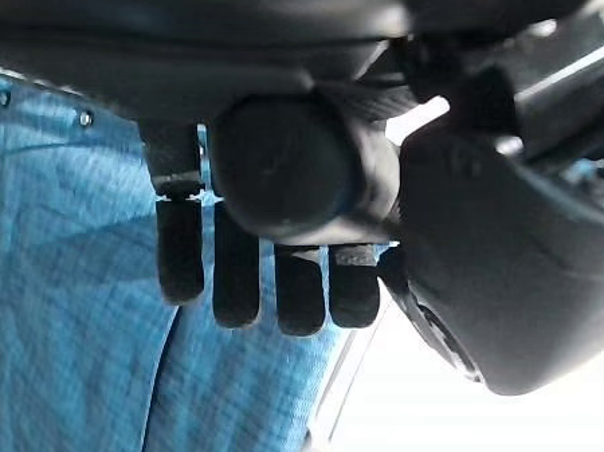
What is the range offset of the spot at <171, 197> behind the spot at <330, 107>, in centimetres?
7.5cm.
Check whether the distance from the camera to the spot at <387, 220> is below 4cm. Reply YES or NO.
NO.
How much distance separates the camera from the spot at <448, 346>, in centimetres?
7.9cm.
